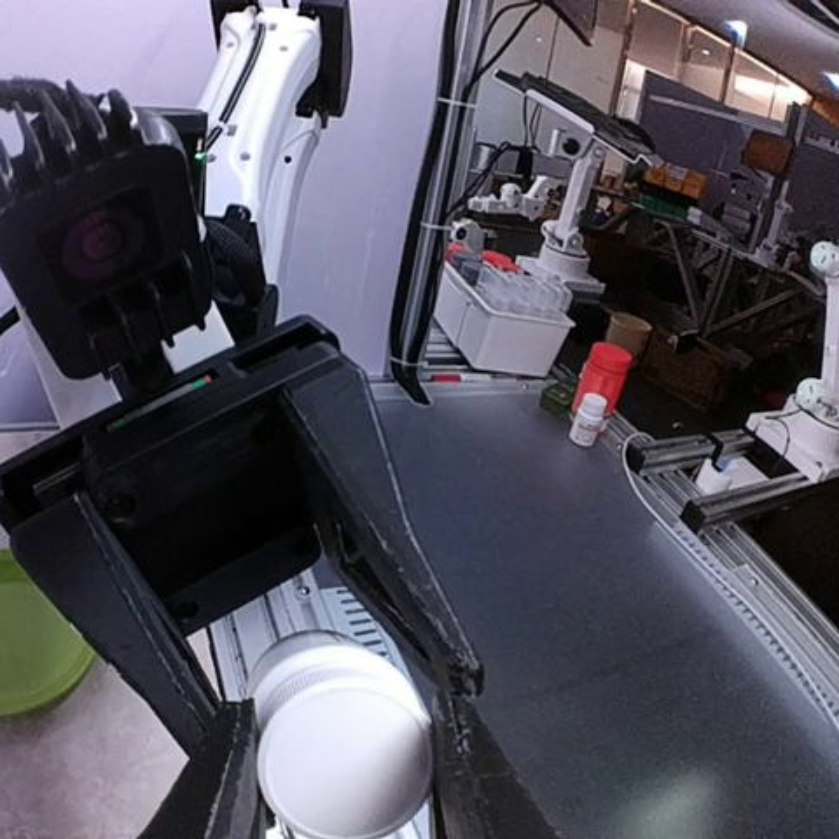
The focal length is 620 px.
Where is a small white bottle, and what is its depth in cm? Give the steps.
Location: (591, 411)
Edges: (580, 446), (597, 394)
Apparent size = √((597 - 580)² + (446 - 394)²) = 55 px
Physical size ≈ 6.6 cm
Distance = focal length · physical size / apparent size = 620 · 6.6 / 55 = 74.4 cm
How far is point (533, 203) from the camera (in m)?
1.135
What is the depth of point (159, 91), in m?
0.532
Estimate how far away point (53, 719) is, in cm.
33.5
